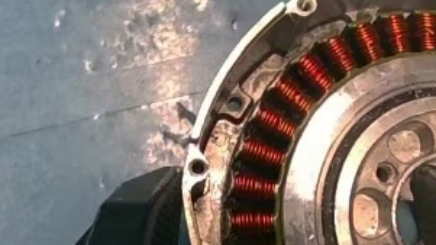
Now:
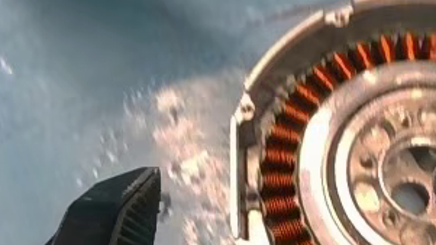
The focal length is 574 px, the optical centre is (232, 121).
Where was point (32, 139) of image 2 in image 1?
[10, 0]
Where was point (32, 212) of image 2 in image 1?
out of view
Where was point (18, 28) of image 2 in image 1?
out of view
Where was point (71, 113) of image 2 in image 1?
out of view
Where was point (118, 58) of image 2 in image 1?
out of view
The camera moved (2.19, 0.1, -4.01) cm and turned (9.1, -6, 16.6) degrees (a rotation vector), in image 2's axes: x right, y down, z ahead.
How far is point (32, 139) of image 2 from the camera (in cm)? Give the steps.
In image 1: (10, 0)
Lens distortion: small
Without the rotation = (10, 0) rotated by (-9.1, 6, -16.6) degrees = (67, 151)
Shift in x = 67 − 32 = 35 px
Pixels from centre = 67 − 232 = -165 px
Depth = (focal length × move right − pixels from centre × move ahead) ÷ shift = (574 × 2.19 − (-165) × (-4.01)) ÷ 35 = (1257.06 − 661.65) ÷ 35 = 595.41 ÷ 35 = 17.0 cm
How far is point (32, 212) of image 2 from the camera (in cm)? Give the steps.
In image 1: out of view, so can't triangulate
Depth by eye ≈ 16.4 cm
